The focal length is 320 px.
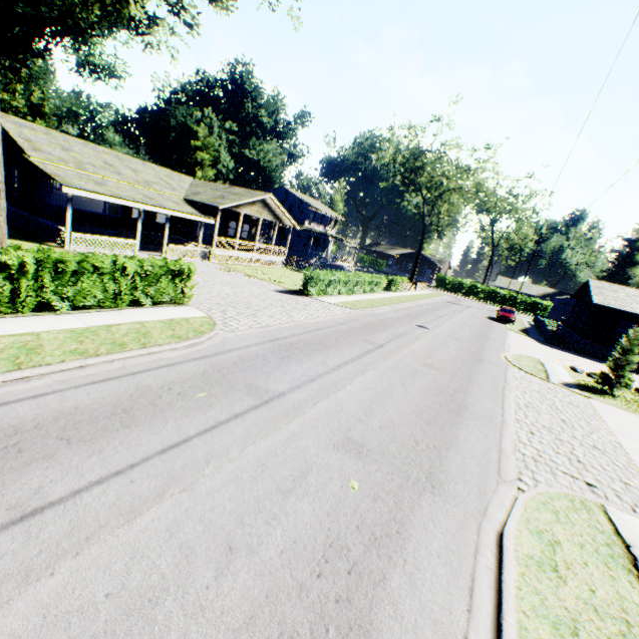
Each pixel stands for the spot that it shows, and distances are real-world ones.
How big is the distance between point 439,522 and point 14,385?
8248 mm

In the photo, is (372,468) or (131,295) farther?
(131,295)

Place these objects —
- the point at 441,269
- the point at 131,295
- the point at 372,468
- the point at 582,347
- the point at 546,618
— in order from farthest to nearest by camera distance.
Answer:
1. the point at 441,269
2. the point at 582,347
3. the point at 131,295
4. the point at 372,468
5. the point at 546,618

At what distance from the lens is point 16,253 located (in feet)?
27.7

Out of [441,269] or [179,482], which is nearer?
[179,482]

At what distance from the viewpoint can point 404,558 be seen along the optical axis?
4.66m

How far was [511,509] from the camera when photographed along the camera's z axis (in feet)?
20.3

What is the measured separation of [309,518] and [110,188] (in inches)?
911

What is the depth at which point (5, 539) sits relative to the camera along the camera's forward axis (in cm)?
364

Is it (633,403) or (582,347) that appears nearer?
(633,403)

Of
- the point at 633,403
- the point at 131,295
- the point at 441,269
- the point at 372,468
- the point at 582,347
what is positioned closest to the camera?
the point at 372,468

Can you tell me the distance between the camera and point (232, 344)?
10694 mm

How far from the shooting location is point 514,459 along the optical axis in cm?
799

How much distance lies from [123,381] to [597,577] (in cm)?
937

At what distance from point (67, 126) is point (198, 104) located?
34831 mm

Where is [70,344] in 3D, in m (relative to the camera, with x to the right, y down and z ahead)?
(-6.16, 0.62, 7.94)

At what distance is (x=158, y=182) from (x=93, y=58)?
93.3 ft

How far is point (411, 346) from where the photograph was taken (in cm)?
1623

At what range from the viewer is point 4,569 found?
3.37m

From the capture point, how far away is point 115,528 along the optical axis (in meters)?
4.05

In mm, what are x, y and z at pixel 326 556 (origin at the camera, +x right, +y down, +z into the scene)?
(99, 3233, 4388)

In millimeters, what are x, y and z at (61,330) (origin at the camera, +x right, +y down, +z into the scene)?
(-6852, 294, 8533)

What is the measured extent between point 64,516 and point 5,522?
571mm
